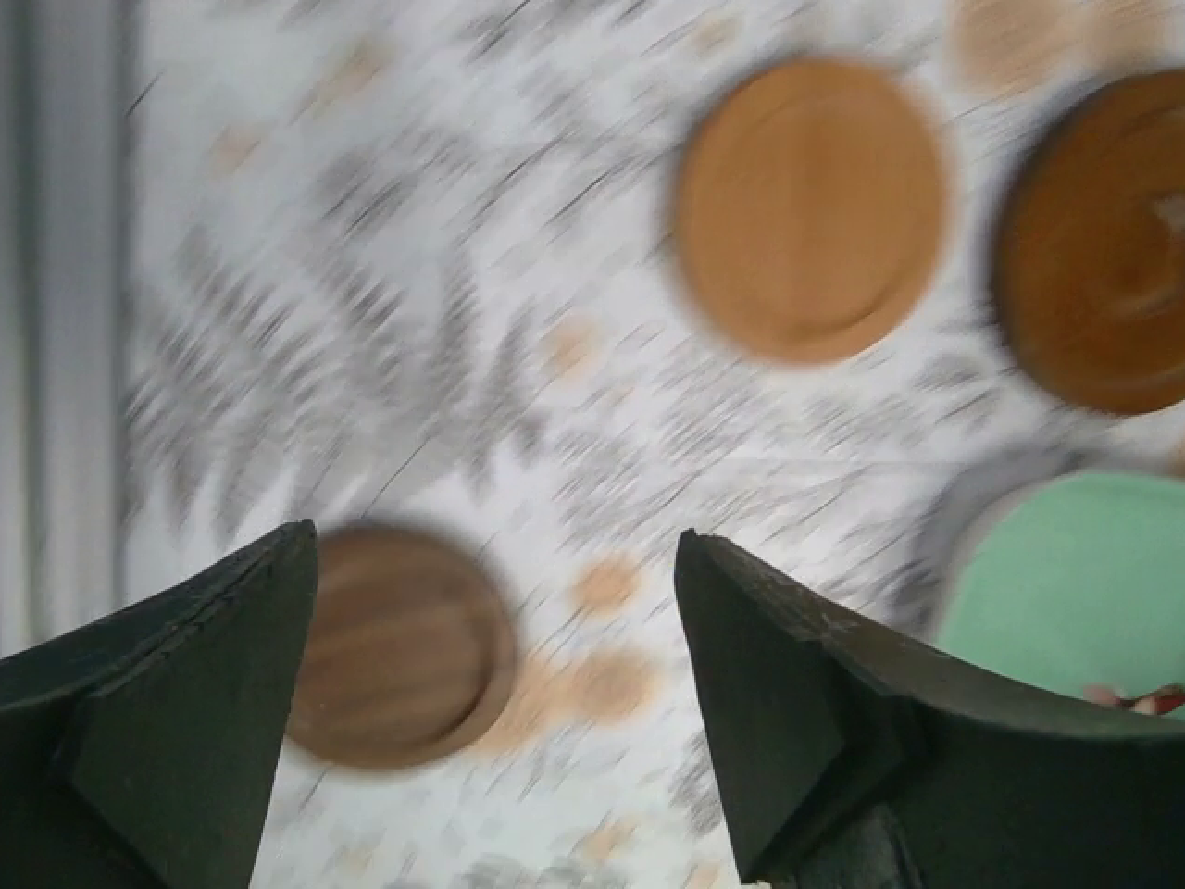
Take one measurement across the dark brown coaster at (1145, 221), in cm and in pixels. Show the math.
Actual span ~ 10.7 cm
Edge pixels: (1142, 76), (1142, 412)
Apparent span = 412 - 76 = 336 px
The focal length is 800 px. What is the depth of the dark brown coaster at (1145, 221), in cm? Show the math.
Depth = focal length * actual span / apparent span = 800 * 10.7 / 336 = 25.5 cm
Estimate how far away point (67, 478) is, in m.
0.237
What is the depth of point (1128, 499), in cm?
28.5
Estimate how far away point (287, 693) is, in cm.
12.9
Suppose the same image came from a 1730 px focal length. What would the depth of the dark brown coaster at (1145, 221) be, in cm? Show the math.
Depth = focal length * actual span / apparent span = 1730 * 10.7 / 336 = 55.1 cm
